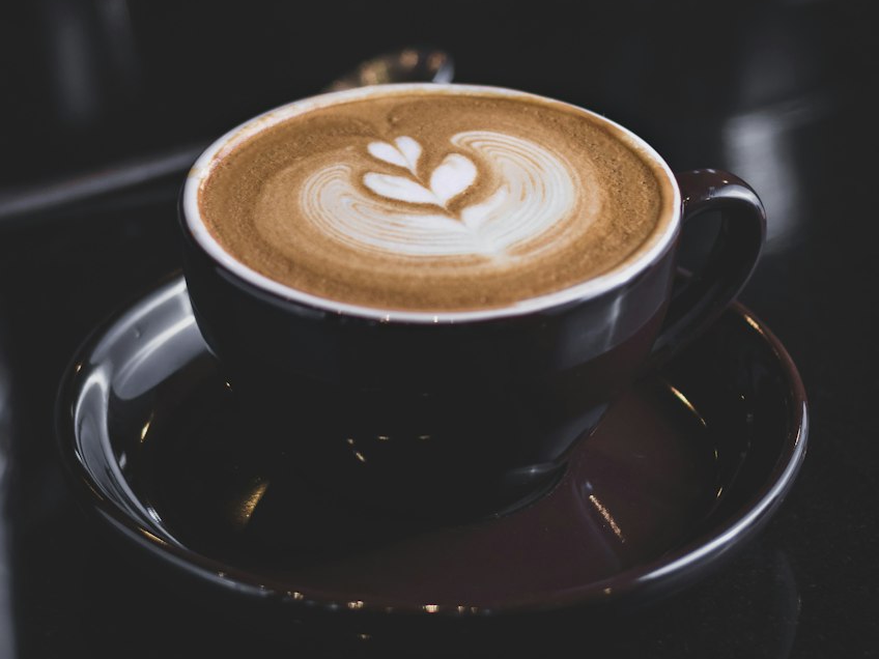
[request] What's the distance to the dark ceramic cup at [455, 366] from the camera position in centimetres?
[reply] 49.9cm
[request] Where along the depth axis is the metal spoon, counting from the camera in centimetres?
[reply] 68.7cm
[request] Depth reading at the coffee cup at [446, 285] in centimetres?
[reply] 50.8cm
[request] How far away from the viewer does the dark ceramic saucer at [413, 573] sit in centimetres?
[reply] 51.5cm
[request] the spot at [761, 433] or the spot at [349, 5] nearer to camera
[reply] the spot at [761, 433]
